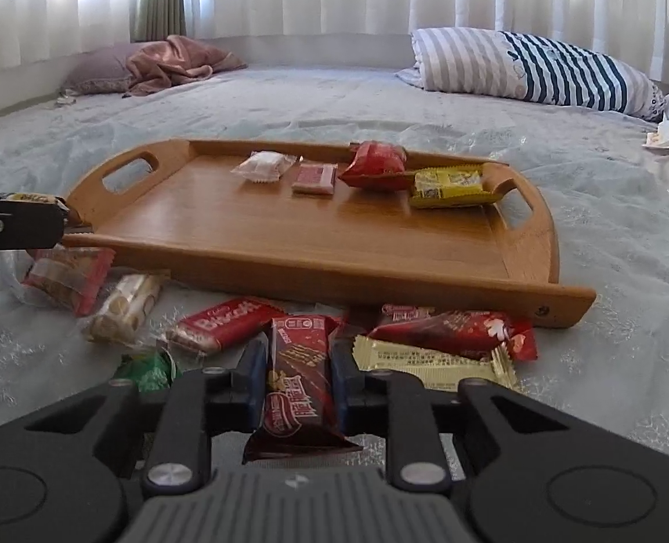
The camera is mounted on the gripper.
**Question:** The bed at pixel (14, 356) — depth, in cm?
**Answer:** It's about 18 cm away.

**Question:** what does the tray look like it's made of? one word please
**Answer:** wood

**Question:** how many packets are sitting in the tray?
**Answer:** there are four packets in the tray.

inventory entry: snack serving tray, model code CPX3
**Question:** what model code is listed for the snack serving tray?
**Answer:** it's CPX3

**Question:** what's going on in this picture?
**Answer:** a black gripper is holding a dark red snack packet in front of a tray, with more wrapped snacks scattered around on a pale bedspread.

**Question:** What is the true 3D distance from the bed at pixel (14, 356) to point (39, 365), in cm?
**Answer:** Just about 2 cm.

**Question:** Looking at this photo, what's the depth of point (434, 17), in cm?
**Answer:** It's 146 cm away.

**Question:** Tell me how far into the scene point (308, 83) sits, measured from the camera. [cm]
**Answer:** I'd estimate 114 cm.

